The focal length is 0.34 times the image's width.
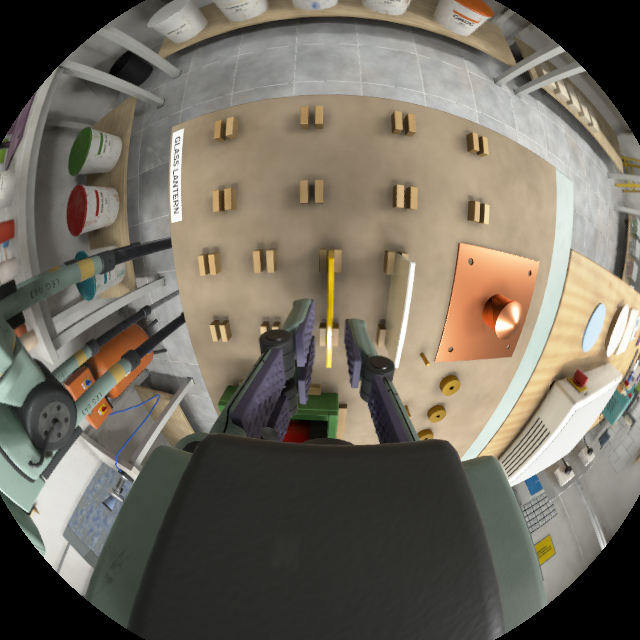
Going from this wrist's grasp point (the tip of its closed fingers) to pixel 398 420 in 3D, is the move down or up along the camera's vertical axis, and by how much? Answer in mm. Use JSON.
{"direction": "down", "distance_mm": 20}

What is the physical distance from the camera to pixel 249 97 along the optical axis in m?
0.66

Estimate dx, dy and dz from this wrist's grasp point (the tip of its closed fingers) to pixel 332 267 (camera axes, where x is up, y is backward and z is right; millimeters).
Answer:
(48, -6, 2)

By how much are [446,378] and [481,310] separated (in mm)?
90

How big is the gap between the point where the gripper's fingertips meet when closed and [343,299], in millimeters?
73

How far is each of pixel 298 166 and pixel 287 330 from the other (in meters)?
0.14

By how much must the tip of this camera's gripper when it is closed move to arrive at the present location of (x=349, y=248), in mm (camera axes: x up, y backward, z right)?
(74, -44, 19)

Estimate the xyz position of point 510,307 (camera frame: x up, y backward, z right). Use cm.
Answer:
(1.2, -15.3, 18.1)

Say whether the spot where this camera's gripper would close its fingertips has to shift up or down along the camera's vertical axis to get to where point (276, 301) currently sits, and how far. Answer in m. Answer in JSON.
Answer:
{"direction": "up", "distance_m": 0.031}

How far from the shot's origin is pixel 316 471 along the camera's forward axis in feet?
0.06

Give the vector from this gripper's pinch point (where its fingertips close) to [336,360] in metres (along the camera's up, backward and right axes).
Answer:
(-0.027, -0.091, 0.011)

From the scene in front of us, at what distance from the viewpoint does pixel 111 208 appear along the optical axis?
653 mm

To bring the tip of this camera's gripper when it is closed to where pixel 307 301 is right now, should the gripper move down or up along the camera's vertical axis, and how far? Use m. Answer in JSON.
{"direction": "up", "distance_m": 0.025}

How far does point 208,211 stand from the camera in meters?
0.17

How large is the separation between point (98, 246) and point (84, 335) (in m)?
0.59

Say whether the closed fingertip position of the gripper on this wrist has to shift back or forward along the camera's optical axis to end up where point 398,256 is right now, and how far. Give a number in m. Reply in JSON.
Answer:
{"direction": "forward", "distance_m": 0.027}

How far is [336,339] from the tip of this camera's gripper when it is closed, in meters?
0.07

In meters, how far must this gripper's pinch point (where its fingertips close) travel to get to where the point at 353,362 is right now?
0.03

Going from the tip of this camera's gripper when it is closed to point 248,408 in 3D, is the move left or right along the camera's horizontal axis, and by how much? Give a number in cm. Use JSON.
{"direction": "left", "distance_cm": 2.6}

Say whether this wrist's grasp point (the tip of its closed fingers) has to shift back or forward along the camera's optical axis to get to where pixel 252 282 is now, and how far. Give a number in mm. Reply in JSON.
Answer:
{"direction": "forward", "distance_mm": 61}
